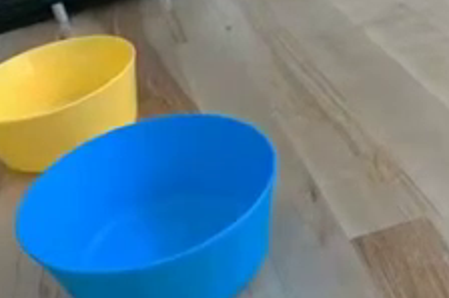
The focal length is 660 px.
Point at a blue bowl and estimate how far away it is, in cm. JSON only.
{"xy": [145, 213], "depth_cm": 35.1}
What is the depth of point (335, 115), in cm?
39.6
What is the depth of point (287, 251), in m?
0.309
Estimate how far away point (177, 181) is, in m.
0.350
